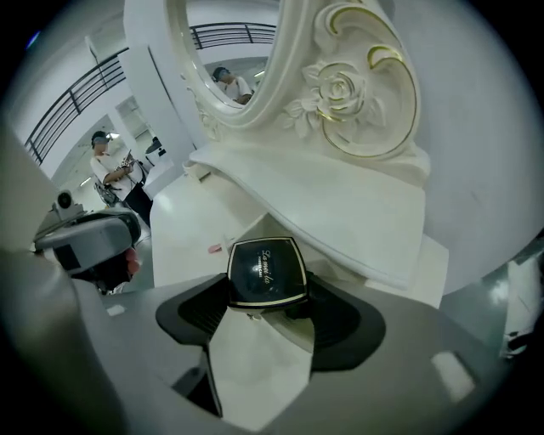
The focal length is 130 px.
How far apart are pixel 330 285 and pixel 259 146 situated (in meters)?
0.31

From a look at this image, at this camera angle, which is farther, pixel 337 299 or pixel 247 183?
pixel 247 183

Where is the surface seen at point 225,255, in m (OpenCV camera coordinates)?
(-0.084, 0.074, 0.225)

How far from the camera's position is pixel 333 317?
0.07m

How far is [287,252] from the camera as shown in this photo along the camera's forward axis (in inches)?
4.25

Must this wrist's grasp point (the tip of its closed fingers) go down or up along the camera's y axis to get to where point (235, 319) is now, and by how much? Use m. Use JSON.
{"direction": "down", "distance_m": 0.096}

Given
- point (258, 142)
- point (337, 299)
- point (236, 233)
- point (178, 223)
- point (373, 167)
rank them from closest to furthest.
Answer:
point (337, 299) → point (373, 167) → point (236, 233) → point (258, 142) → point (178, 223)

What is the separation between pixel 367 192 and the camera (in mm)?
126

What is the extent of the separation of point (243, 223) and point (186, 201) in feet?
0.90

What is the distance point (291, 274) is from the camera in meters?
0.10

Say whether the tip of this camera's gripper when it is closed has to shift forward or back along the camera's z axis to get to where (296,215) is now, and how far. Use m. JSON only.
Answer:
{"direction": "forward", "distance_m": 0.023}

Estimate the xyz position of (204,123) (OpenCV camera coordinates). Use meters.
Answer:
(-0.260, -0.358, 0.407)

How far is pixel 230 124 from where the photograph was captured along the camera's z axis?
0.30m

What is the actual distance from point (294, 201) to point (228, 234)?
0.561 feet

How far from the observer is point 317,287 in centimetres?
8.6

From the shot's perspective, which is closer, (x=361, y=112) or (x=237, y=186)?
(x=361, y=112)

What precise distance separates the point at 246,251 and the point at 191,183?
1.690ft

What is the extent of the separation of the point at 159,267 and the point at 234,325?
0.24 meters

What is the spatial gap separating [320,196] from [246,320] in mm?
190

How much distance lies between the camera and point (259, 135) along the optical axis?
274 mm

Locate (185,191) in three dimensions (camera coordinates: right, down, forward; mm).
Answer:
(-336, -92, 449)

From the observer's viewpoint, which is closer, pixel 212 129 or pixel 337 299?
pixel 337 299

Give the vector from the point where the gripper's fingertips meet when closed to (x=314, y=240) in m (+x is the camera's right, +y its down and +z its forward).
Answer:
(0.044, -0.030, 0.002)

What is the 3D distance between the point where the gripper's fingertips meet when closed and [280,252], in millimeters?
25

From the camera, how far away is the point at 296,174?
0.18 meters

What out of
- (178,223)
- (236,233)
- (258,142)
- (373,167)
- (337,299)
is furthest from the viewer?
(178,223)

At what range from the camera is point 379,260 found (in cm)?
8.0
